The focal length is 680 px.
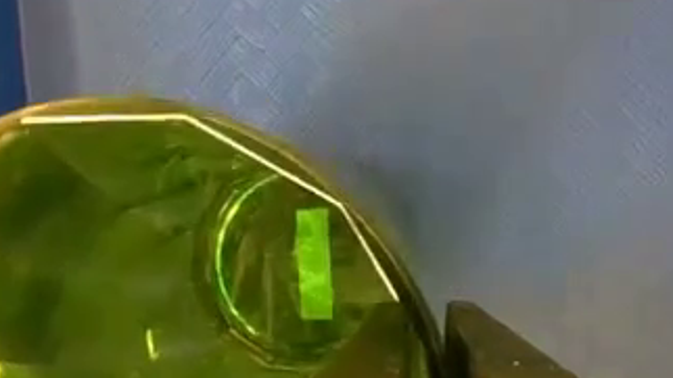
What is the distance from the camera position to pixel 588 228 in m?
0.206

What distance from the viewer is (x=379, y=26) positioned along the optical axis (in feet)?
0.683

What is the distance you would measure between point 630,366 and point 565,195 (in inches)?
2.30

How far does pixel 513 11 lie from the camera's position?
0.204 meters

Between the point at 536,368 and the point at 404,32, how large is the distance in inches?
5.77

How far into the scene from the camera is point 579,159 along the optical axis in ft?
0.674

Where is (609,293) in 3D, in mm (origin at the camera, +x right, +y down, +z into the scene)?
(85, 33, 206)

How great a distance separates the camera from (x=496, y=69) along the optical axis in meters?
0.206

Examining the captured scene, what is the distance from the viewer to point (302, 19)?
0.210m

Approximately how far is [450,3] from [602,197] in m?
0.076

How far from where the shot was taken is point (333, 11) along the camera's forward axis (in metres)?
0.209

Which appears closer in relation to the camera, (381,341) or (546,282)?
(381,341)

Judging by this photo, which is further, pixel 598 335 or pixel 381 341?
pixel 598 335

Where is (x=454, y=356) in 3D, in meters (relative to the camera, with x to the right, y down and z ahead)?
(0.016, 0.023, 0.092)

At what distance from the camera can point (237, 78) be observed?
21.3 cm

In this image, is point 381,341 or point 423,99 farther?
point 423,99

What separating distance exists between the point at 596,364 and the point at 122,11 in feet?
0.608

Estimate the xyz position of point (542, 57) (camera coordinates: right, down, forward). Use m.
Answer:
(0.063, -0.040, 0.204)

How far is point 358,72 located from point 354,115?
1.3 cm

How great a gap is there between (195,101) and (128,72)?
2.3cm

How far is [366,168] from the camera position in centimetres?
21.0
